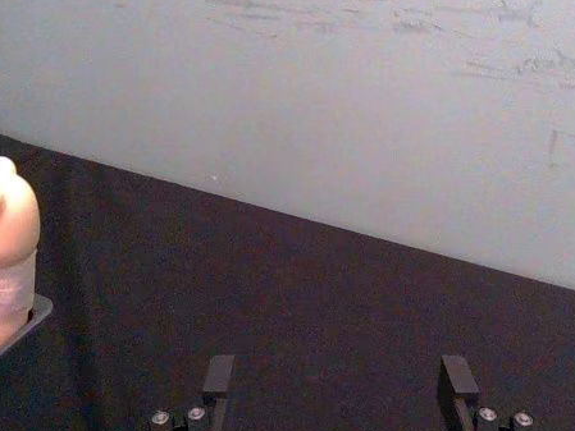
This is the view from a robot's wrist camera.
From where the picture was taken, the surface at <365, 379> is about 28 centimetres away.
Comparing the surface at <236, 129> with the surface at <178, 308>, the nearer to the camera is the surface at <178, 308>.
Measured from the camera, the surface at <51, 91> is 46 centimetres away.
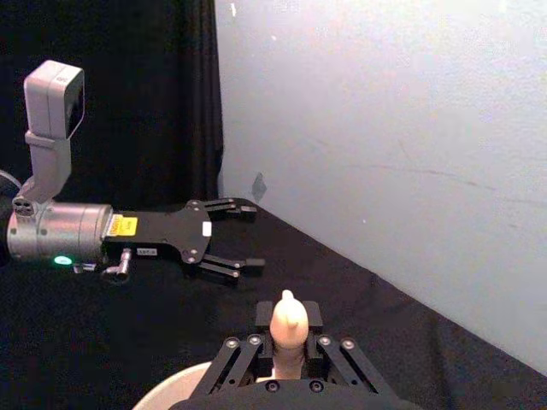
From where the picture was taken, the dark curtain at pixel <128, 95> is about 84 centimetres away.
Comparing the surface at <38, 323> with the surface at <150, 137>, the nearer to the camera is the surface at <38, 323>.
Measured from the camera, the surface at <85, 376> is 32 centimetres away.
